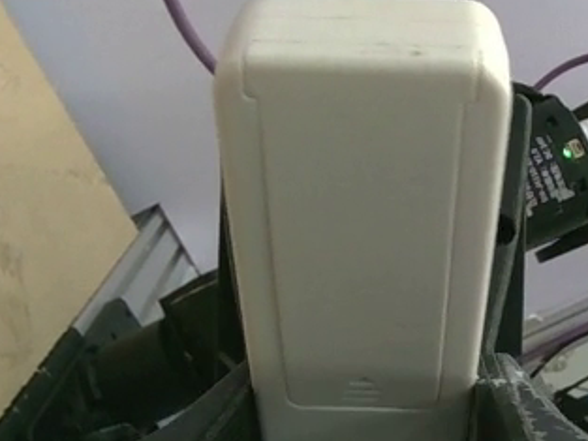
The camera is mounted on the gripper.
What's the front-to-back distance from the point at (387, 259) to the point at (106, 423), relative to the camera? 42.4 cm
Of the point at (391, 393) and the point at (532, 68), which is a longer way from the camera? the point at (532, 68)
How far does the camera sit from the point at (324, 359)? 11.9 cm
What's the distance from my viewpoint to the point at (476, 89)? 9.1 cm
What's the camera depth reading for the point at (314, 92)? 9.3 cm
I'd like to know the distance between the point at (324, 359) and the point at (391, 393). 1.2 cm
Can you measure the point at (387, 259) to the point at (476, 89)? 2.7 cm
